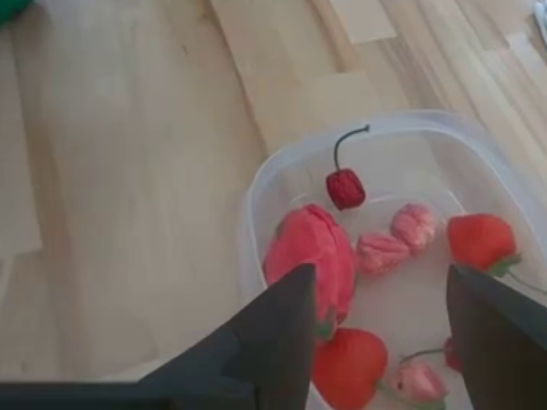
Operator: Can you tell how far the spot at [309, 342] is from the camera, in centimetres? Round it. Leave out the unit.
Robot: 9
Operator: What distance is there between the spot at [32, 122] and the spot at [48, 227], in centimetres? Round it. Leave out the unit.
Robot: 7
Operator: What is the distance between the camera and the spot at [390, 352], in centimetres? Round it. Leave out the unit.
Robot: 26
